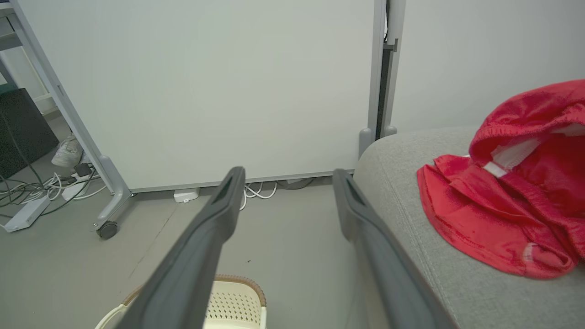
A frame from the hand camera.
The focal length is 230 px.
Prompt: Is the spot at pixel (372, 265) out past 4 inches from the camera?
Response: no

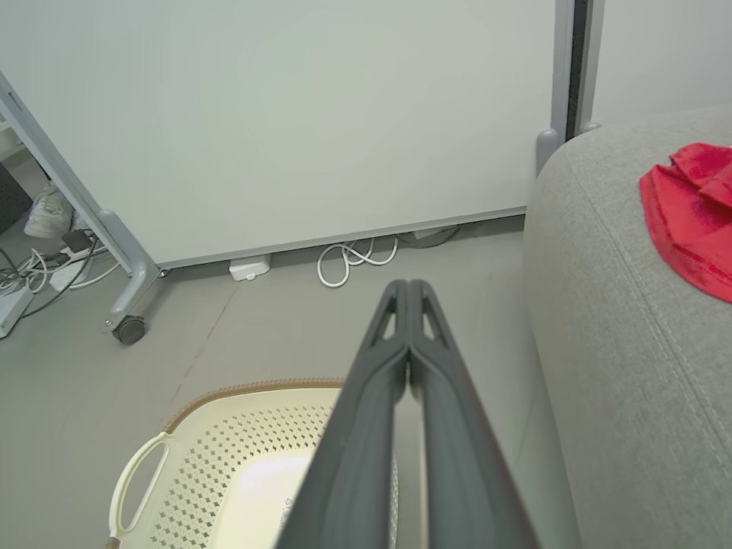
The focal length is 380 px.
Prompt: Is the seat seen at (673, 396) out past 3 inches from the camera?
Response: yes

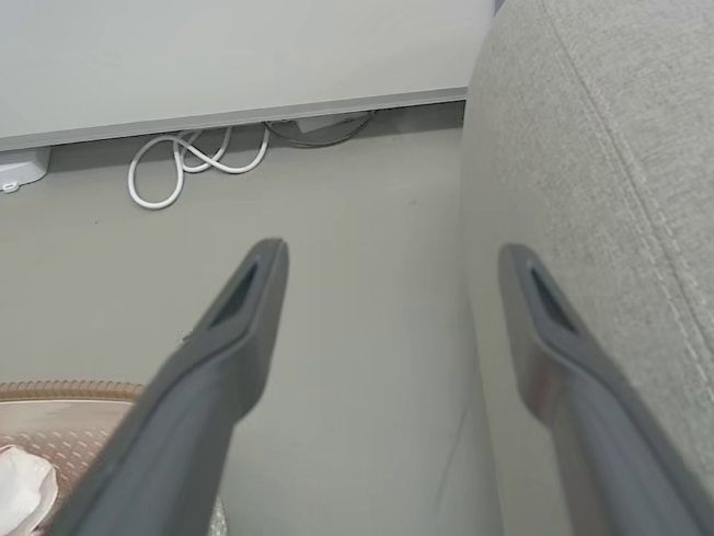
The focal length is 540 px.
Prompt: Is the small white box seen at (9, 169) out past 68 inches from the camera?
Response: no

